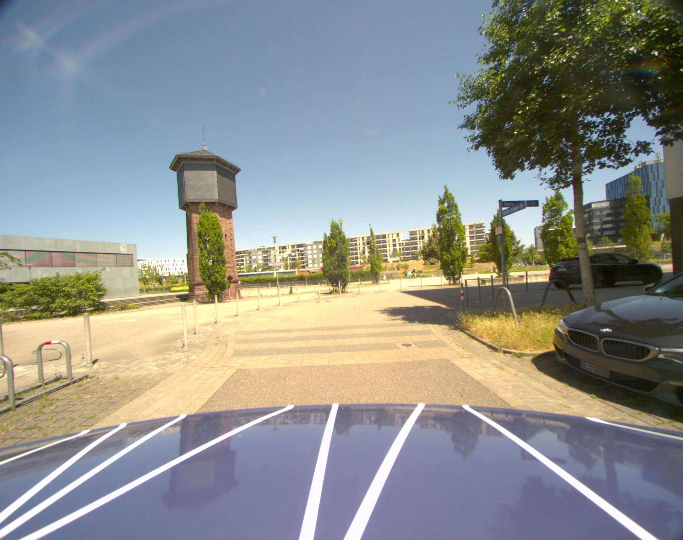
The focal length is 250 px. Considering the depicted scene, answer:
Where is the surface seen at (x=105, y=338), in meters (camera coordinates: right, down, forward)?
(-7.38, 2.15, 7.74)

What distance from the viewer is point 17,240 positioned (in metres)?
28.7

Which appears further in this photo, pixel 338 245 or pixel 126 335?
pixel 338 245

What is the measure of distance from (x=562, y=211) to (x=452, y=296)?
14584mm

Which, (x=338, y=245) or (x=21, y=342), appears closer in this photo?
(x=21, y=342)

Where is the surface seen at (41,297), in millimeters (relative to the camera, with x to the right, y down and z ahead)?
(-17818, 1647, 14736)

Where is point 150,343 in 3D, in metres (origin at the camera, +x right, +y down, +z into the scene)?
(-5.11, 1.98, 6.66)

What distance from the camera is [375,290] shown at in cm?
2097

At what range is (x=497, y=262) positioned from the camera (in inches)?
1025

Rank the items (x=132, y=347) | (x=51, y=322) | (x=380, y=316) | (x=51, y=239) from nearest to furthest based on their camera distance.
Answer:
(x=132, y=347)
(x=380, y=316)
(x=51, y=322)
(x=51, y=239)

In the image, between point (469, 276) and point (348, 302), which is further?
point (469, 276)

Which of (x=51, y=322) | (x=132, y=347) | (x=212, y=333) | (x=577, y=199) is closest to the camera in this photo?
(x=577, y=199)

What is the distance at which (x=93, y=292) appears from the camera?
15195 mm

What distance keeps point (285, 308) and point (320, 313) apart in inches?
116

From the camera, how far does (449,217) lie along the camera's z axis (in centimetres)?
2043

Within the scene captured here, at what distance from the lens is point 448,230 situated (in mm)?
19434

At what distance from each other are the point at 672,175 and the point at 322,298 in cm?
1505

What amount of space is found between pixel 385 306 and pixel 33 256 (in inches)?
1700

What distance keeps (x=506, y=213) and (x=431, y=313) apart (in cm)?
454

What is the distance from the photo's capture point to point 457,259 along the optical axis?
62.7 feet

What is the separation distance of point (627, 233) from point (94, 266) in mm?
60332

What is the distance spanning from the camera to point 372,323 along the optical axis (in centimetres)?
815

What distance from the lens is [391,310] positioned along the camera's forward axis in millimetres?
10362
